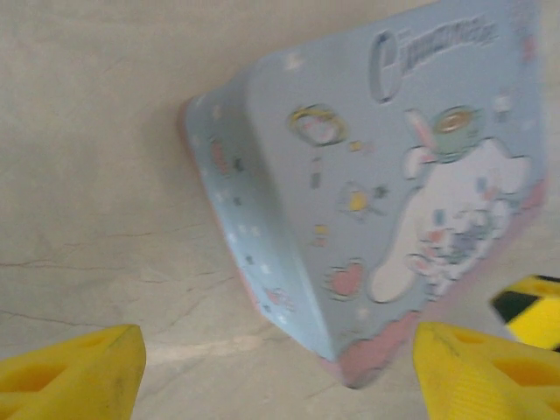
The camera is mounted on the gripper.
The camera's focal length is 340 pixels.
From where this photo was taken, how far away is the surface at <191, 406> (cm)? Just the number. 18.0
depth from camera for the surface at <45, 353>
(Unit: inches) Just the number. 2.9
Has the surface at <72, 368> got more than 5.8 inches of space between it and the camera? No.
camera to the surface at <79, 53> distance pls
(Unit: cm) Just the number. 13.5
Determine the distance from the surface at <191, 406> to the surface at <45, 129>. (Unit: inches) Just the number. 5.9
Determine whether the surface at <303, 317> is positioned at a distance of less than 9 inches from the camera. Yes.
